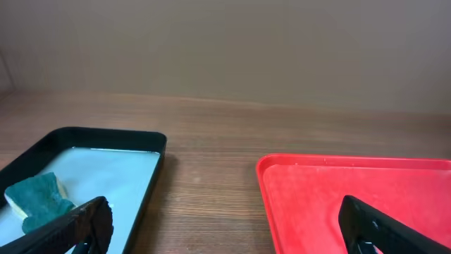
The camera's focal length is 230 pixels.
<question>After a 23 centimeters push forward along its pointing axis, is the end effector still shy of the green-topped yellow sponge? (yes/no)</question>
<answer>no</answer>
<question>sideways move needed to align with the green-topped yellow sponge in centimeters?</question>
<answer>21.9 centimeters left</answer>
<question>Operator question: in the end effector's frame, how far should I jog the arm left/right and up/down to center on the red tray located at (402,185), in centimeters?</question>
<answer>28.9 centimeters right / 17.6 centimeters down</answer>
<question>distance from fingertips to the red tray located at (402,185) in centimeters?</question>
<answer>~40.4 centimeters</answer>
